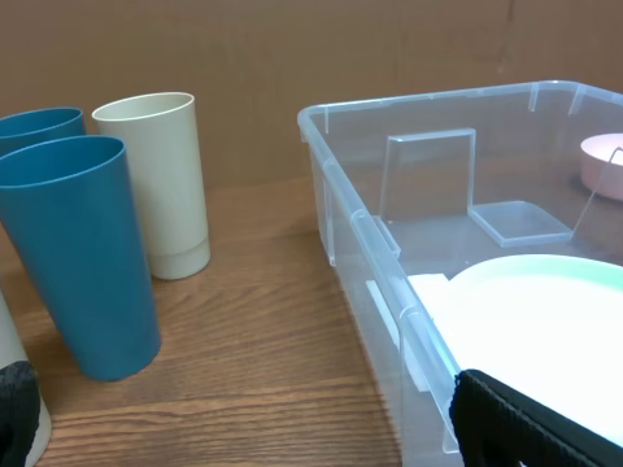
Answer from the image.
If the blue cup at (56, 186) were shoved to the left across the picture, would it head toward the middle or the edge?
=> The edge.
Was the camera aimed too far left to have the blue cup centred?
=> No.
